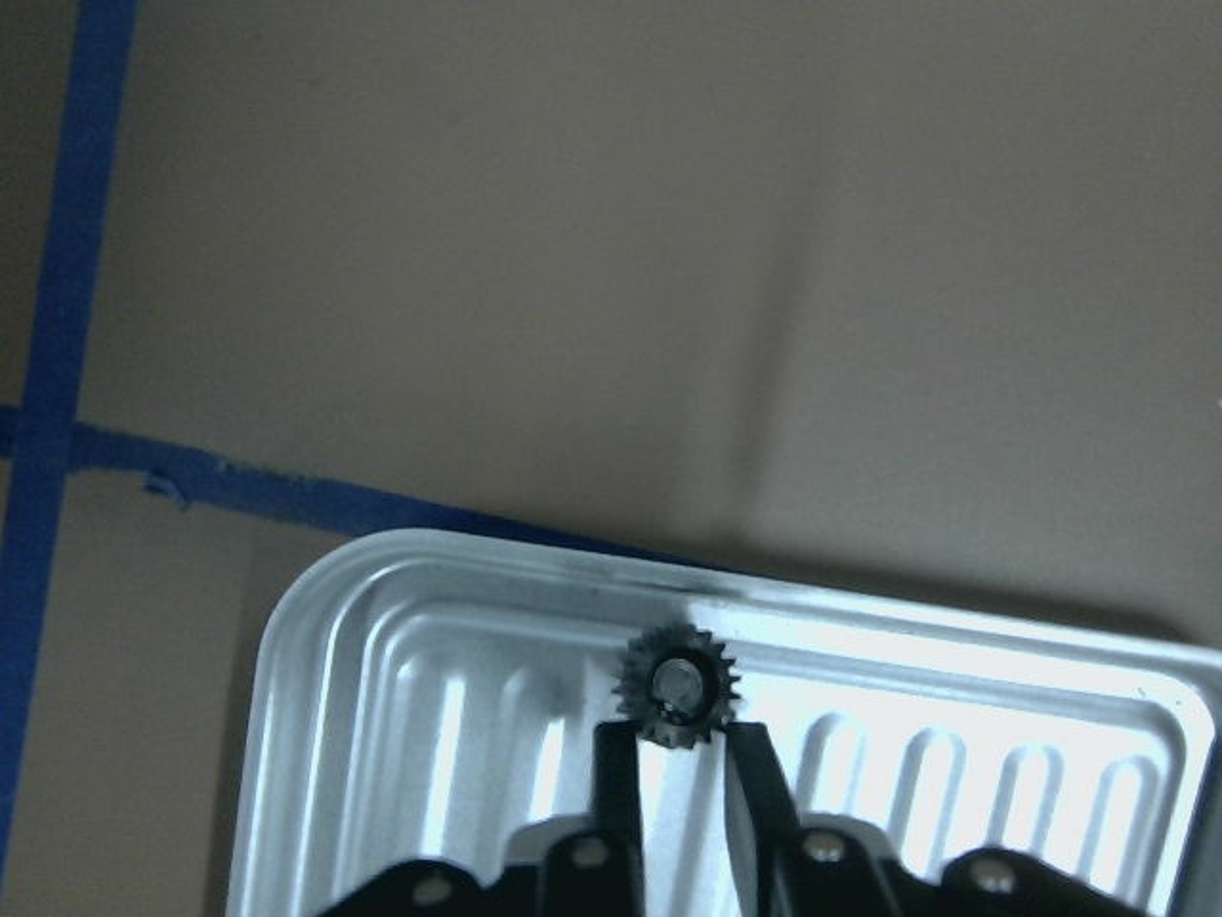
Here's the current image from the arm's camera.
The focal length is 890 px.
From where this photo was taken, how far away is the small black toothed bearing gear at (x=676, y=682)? Approximately 163 millimeters.
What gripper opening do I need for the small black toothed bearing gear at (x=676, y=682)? Approximately 20 millimeters.
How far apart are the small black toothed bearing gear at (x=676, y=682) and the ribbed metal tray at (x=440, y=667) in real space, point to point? Approximately 46 millimeters.
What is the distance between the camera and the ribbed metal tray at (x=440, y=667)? Approximately 171 millimeters.
